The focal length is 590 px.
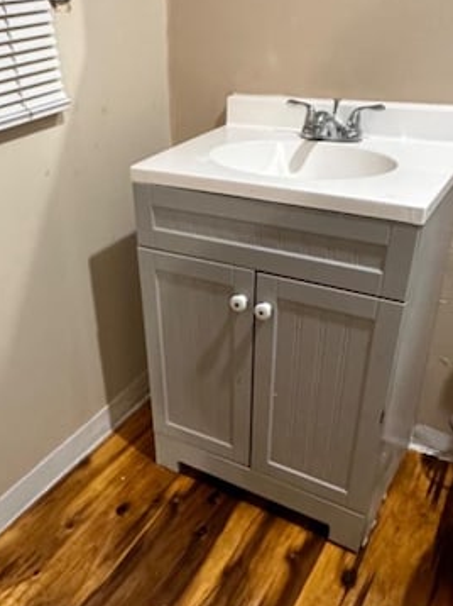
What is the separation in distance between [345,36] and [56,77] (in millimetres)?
654

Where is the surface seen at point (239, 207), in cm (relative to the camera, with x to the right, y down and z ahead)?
(2, -18, 116)

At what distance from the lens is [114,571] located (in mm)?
1318

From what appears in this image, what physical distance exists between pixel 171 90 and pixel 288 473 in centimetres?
108

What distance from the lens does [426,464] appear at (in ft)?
5.43

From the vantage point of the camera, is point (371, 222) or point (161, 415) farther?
point (161, 415)

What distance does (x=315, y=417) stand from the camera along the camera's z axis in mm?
1285

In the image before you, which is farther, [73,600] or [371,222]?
[73,600]

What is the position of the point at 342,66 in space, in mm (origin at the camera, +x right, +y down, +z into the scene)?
(255, -537, 1436)

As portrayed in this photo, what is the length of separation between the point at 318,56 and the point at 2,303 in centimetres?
94

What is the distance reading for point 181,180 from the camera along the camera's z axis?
120 cm

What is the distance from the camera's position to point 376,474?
4.24ft

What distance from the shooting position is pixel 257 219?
1.15 metres

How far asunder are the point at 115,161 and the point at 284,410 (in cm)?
77

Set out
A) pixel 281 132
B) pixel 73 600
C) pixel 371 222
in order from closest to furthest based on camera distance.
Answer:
pixel 371 222 < pixel 73 600 < pixel 281 132

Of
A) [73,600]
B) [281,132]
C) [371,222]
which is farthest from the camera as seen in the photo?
[281,132]

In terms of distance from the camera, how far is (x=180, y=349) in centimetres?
141

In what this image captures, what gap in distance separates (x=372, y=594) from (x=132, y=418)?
34.0 inches

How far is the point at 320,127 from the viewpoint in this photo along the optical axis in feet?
4.67

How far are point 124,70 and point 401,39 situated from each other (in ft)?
2.13

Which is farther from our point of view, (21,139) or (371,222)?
(21,139)

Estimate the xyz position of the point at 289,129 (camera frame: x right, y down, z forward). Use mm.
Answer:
(146, -424, 1524)

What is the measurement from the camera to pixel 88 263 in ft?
4.96
